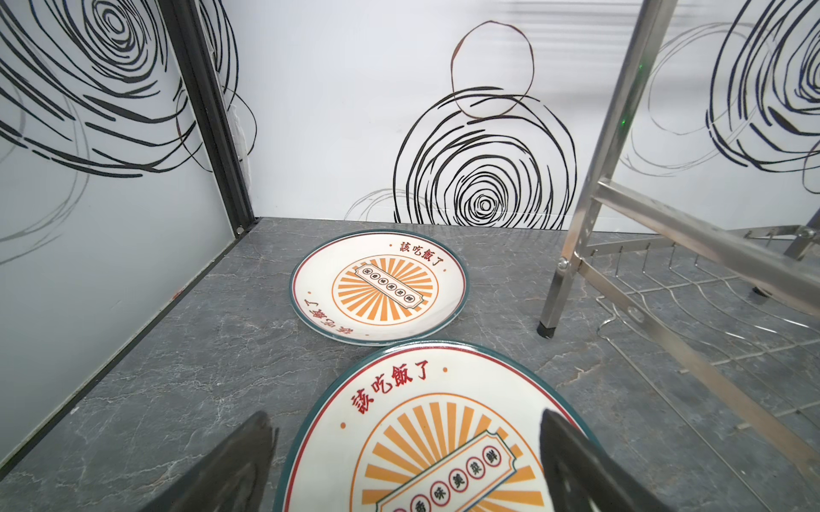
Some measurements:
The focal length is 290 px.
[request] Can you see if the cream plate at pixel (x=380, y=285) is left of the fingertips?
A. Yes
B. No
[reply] A
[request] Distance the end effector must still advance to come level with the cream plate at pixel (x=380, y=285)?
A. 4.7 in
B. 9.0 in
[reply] B
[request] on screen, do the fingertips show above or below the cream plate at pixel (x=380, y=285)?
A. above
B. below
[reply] B
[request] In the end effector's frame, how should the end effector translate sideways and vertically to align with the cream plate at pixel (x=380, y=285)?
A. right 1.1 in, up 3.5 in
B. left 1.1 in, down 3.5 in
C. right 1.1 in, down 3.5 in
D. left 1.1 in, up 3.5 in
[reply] B
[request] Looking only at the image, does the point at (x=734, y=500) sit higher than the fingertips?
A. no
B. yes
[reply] A
